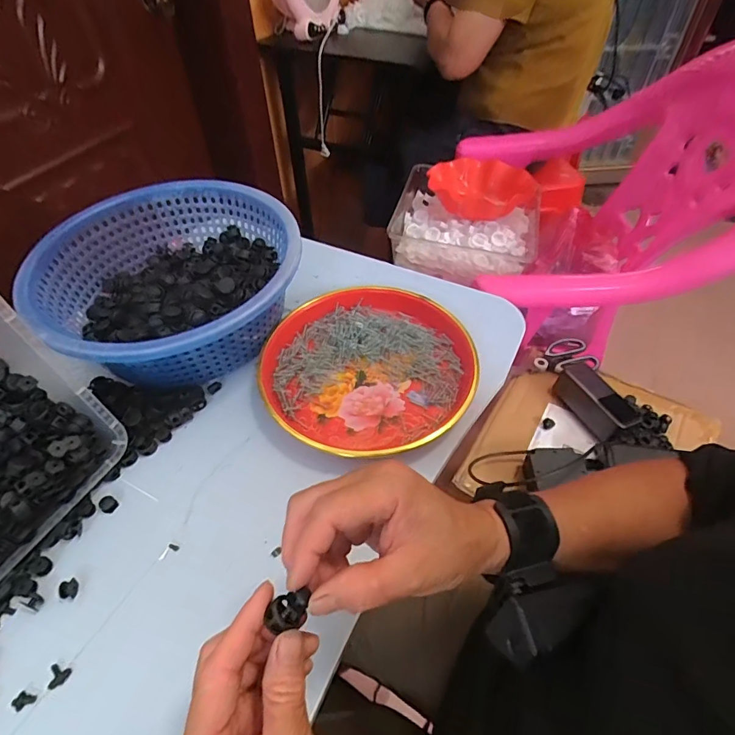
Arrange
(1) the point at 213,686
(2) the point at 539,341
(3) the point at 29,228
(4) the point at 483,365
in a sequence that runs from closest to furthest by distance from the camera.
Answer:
(1) the point at 213,686, (4) the point at 483,365, (2) the point at 539,341, (3) the point at 29,228

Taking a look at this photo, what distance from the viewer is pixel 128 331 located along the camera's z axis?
46.1 cm

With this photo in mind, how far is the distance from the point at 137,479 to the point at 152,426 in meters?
0.051

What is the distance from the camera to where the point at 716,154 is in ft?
2.810

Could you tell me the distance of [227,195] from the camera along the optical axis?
555 mm

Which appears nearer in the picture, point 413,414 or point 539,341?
point 413,414

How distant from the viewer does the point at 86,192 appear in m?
1.108

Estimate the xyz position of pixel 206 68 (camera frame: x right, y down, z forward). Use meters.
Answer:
(-0.441, -0.821, 1.248)

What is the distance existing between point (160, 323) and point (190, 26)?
3.813 ft

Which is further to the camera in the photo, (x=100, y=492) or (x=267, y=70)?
(x=267, y=70)

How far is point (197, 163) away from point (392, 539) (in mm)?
1443

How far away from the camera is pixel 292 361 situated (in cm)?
49.4

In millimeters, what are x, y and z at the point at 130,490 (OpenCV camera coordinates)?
(-215, 112, 413)

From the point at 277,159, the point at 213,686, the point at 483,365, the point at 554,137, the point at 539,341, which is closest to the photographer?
the point at 213,686

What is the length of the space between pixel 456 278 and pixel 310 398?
644 mm

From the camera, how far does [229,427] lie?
456 millimetres

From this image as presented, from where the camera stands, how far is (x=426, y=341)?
505mm

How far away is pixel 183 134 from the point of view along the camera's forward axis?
1297 millimetres

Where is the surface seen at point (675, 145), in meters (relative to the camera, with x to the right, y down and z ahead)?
(0.641, -0.462, 0.944)

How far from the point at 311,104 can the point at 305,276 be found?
959 millimetres

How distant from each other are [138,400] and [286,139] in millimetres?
1227

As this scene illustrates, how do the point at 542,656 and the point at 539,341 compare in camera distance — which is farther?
the point at 539,341

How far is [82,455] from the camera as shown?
387mm
